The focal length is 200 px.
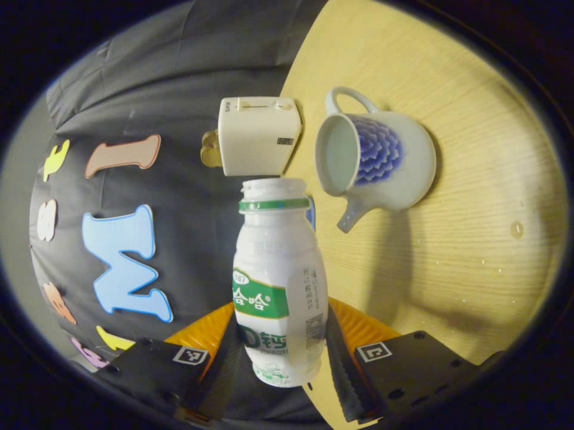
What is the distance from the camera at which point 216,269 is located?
47.0cm

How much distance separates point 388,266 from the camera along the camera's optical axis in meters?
0.20

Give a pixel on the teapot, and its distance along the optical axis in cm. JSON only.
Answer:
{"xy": [375, 161], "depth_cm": 11.7}

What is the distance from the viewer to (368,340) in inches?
2.77

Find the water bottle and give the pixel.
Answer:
[280, 280]

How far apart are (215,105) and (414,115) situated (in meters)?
0.70

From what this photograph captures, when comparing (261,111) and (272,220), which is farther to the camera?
(261,111)

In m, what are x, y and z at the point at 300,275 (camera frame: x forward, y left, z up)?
(0.086, -0.007, -0.033)

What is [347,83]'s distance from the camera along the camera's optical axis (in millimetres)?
225

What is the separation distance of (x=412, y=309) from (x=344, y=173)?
0.18m

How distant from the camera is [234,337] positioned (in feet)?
0.28

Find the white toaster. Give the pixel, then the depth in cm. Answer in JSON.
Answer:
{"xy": [258, 136], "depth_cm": 36.1}

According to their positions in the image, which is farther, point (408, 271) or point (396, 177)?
point (408, 271)

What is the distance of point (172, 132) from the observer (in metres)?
0.52

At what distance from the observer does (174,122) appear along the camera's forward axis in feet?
1.75

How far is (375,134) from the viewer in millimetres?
112

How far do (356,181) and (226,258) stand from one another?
0.45m

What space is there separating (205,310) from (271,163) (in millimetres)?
498

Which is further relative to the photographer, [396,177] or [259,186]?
[396,177]

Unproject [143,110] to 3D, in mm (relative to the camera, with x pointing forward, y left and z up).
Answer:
(498, 592, 511)
